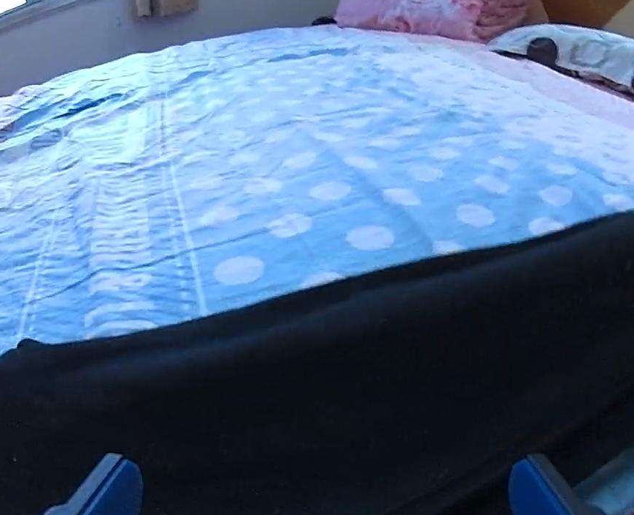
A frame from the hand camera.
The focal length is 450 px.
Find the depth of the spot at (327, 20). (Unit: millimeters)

1838 millimeters.

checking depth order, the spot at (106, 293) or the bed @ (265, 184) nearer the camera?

The spot at (106, 293).

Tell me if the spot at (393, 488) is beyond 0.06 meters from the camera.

Yes.

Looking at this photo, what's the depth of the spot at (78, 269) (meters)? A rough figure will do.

0.29 meters.

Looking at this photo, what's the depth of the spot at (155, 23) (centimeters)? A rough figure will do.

189 centimeters.

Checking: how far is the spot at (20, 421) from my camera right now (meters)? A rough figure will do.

0.17 meters.

